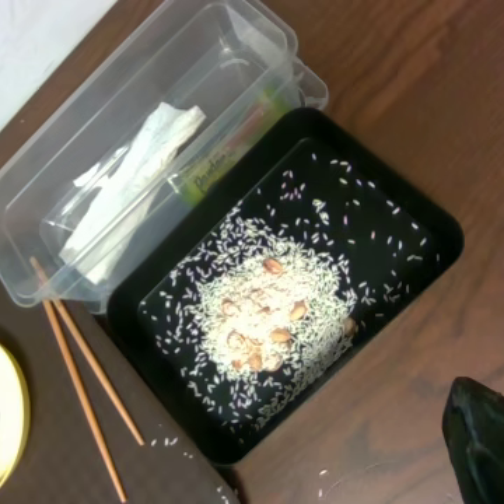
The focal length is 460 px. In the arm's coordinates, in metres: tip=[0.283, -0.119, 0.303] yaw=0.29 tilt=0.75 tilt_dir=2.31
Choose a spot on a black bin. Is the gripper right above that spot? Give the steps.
Black bin: at (429, 226)
Where the gripper would land: (353, 373)
Error right in the image ≈ 0.067 m
Error up in the image ≈ 0.119 m
Image right, in the arm's axes = (cos(yaw), sin(yaw)) = (cos(0.29), sin(0.29)) = (0.958, 0.286)
Image up, in the arm's axes = (-sin(yaw), cos(yaw)) = (-0.286, 0.958)
Move = error right * image right + error up * image up = 0.067 * (0.958, 0.286) + 0.119 * (-0.286, 0.958) = (0.030, 0.133) m
Target = tip + move = (0.283, -0.119) + (0.030, 0.133) = (0.313, 0.014) m
Length of the move = sqrt(0.030^2 + 0.133^2) = 0.136 m
Lined up (within 0.02 m)? 0.136 >= 0.02, so no
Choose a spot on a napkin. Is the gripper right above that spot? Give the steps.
Napkin: at (128, 174)
Where the gripper would land: (353, 373)
Error right in the image ≈ -0.216 m
Error up in the image ≈ 0.199 m
Image right, in the arm's axes = (cos(yaw), sin(yaw)) = (cos(0.29), sin(0.29)) = (0.958, 0.286)
Image up, in the arm's axes = (-sin(yaw), cos(yaw)) = (-0.286, 0.958)
Move = error right * image right + error up * image up = -0.216 * (0.958, 0.286) + 0.199 * (-0.286, 0.958) = (-0.264, 0.129) m
Target = tip + move = (0.283, -0.119) + (-0.264, 0.129) = (0.019, 0.010) m
Length of the move = sqrt((-0.264)^2 + 0.129^2) = 0.294 m
Lined up (within 0.02 m)? 0.294 >= 0.02, so no
